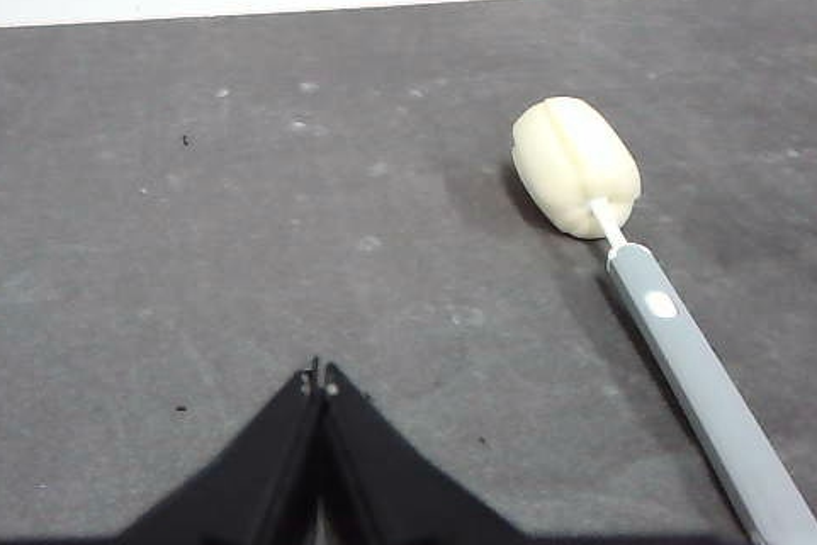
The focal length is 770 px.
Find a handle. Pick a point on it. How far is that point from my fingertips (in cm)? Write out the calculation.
Where the fingertips would meet: pixel (318, 389), depth ≈ 13.3 cm
Handle: pixel (771, 508), depth ≈ 24.0 cm
Forward = object depth - fingertip depth = 24.0 - 13.3 = 10.7 cm
Right of the fingertips ≈ 14.0 cm
Down from the fingertips ≈ 5.8 cm
Distance = √(forward² + right² + down²) = √(10.7² + 14.0² + 5.8²) = 18.6 cm
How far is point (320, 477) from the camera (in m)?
0.12
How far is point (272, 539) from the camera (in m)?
0.08
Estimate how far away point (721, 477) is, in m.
0.26
